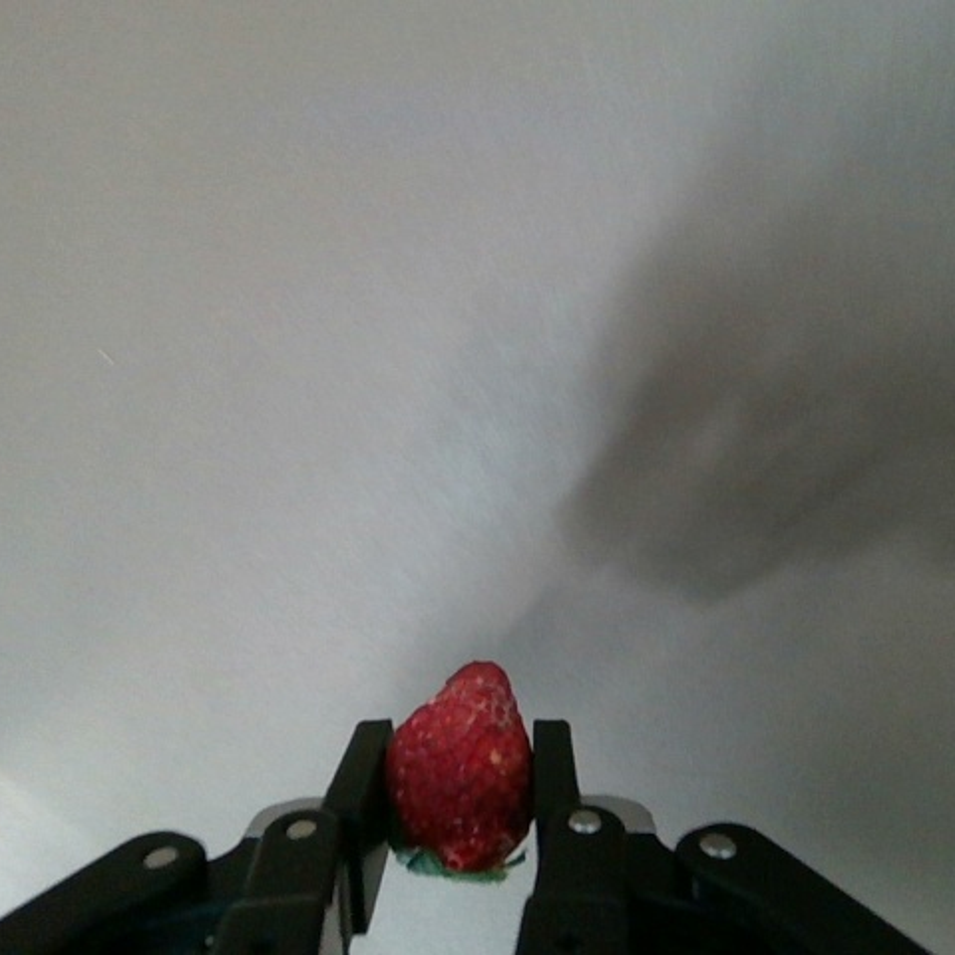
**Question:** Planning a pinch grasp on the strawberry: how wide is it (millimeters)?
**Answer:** roughly 26 millimeters

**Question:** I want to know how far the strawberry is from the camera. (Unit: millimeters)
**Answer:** It's 136 millimeters away.

